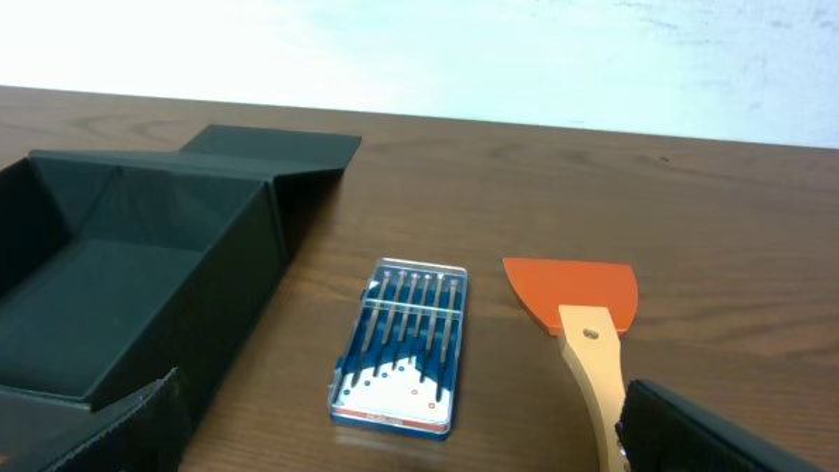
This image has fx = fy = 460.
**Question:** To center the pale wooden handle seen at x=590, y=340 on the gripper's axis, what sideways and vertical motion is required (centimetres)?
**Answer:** 12.1 centimetres to the right, 10.2 centimetres down

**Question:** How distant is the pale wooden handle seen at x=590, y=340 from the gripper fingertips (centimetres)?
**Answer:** 23.3 centimetres

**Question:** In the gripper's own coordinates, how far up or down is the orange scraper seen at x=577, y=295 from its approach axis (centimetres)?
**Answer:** 9.8 centimetres down

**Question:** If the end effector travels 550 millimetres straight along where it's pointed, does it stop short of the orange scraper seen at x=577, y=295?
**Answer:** no

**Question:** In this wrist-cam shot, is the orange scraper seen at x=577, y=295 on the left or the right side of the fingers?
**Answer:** right

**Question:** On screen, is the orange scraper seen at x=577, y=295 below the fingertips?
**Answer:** no

